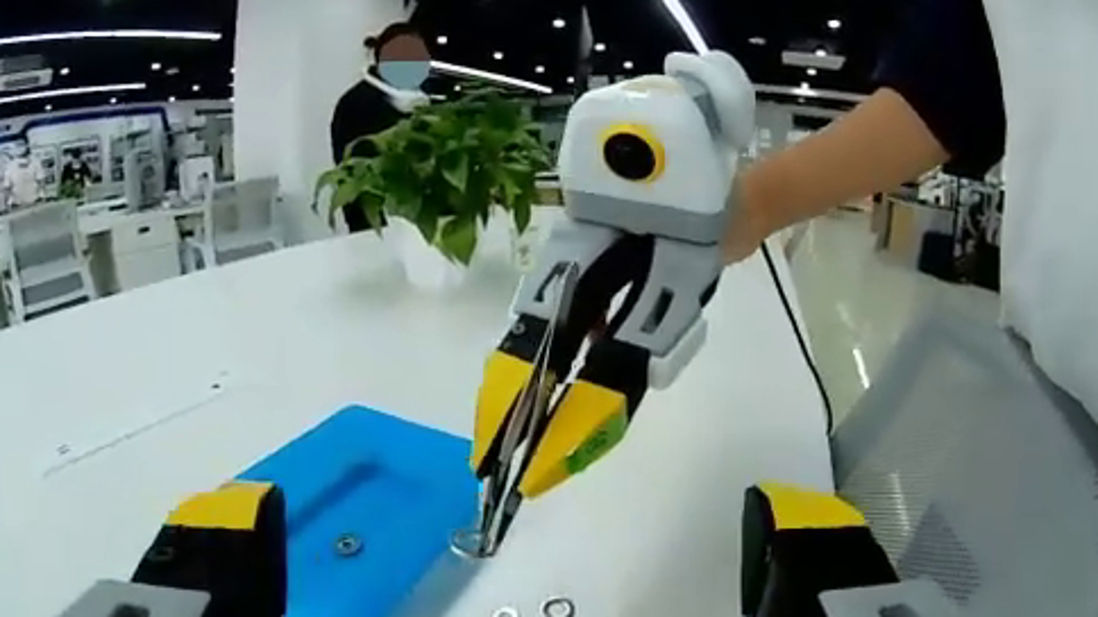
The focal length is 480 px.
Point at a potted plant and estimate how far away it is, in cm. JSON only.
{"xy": [427, 182], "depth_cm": 72.6}
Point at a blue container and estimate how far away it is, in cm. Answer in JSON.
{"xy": [377, 488], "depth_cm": 31.9}
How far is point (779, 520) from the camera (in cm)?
8.0
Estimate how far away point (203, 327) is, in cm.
61.8
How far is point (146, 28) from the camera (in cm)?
334.0
